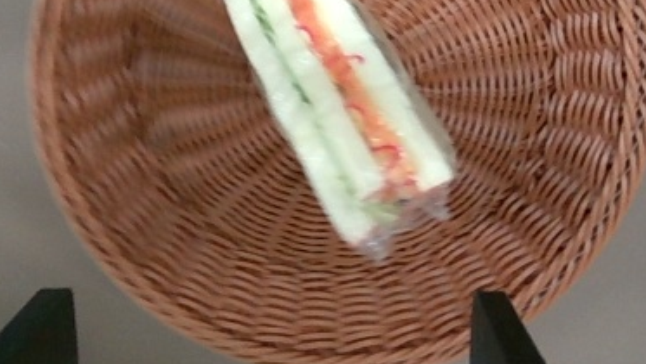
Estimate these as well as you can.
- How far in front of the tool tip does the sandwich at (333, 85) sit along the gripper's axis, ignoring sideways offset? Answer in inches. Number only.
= 4.4
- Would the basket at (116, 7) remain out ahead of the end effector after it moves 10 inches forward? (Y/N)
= N
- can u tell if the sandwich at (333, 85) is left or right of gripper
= right
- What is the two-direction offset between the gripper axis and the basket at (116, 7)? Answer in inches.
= left: 3.6, up: 2.4
